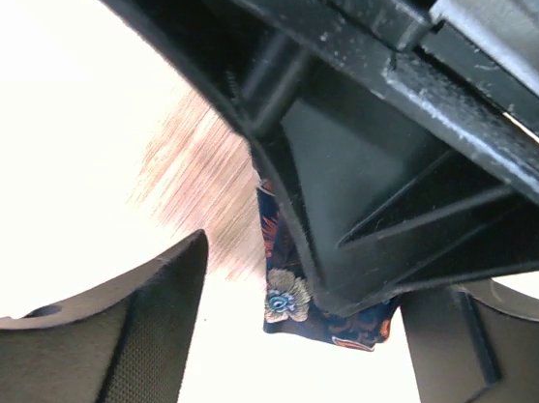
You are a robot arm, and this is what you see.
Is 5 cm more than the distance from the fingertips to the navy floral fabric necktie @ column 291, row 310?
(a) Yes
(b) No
(a)
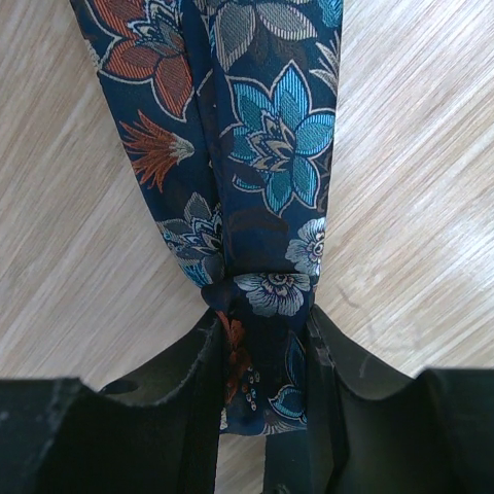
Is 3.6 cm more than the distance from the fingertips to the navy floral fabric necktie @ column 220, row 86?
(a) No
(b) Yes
(a)
